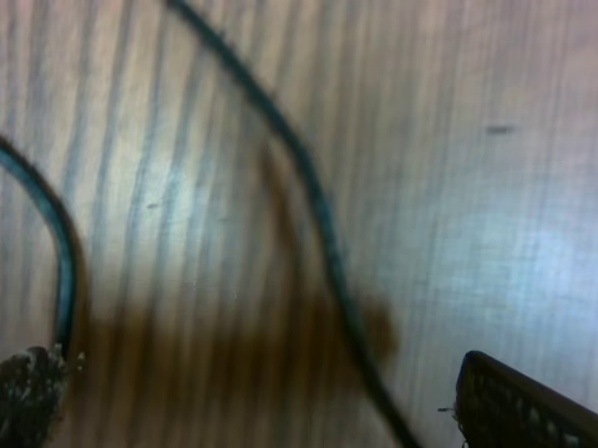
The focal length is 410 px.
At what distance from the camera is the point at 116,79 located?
10.4 cm

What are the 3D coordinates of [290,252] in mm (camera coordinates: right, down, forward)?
(-3, 8, 113)

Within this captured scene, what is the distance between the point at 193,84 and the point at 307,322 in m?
0.073

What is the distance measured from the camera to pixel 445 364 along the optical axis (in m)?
0.121

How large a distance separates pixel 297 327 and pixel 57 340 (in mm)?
67

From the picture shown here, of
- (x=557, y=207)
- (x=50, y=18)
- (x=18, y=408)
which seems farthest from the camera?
(x=557, y=207)

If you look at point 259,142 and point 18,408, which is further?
point 259,142

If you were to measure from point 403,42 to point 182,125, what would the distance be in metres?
0.064

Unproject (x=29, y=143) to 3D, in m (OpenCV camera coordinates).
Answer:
(-0.073, -0.022, 0.103)

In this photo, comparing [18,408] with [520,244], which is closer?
[18,408]

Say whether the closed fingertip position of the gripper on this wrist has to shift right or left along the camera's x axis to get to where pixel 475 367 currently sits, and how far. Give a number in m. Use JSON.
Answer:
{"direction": "right", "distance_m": 0.048}

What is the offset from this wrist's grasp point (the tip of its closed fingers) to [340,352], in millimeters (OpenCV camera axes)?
(20, 2, 22)

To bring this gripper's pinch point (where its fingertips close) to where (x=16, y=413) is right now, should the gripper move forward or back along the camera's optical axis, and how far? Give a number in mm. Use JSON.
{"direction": "back", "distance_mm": 21}

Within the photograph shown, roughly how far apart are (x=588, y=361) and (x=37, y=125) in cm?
17.1

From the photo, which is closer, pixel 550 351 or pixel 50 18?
pixel 50 18

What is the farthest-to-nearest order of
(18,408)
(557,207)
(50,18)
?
(557,207) > (50,18) > (18,408)

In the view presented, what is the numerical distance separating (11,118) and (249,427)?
0.109 m

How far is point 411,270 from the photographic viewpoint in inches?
4.63

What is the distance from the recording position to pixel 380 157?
0.114m

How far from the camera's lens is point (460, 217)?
11.8 cm

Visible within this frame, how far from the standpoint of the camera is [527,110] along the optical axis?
11.8 centimetres

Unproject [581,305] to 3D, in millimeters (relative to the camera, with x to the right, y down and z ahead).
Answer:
(82, 24, 124)

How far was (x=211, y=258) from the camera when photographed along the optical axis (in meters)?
0.111

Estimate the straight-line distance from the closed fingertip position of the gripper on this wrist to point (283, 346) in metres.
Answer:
0.021

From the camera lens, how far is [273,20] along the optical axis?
0.108 metres

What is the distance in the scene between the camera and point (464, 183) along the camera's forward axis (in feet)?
0.386
